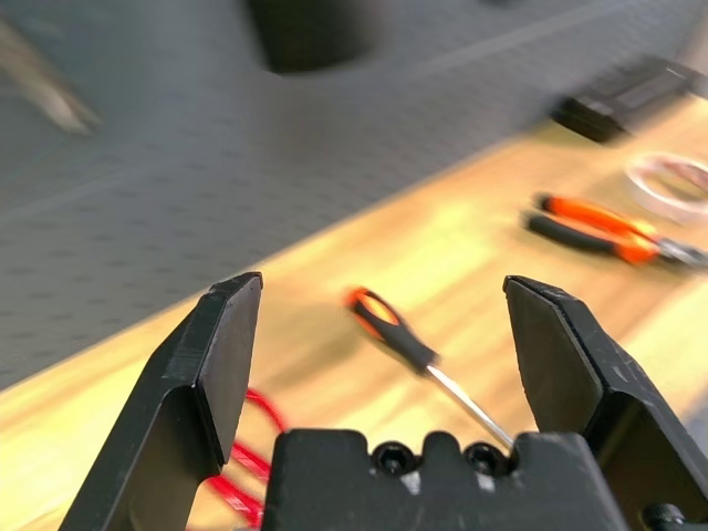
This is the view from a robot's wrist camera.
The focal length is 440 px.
In camera coordinates, the screwdriver near (409,355) has a depth of 309 mm.
Of the scissors near (249,465) and the whitish roll near (674,183), the more distant from the viewpoint is the whitish roll.
The z-distance from the camera to the spot at (635,378) is 78 mm.
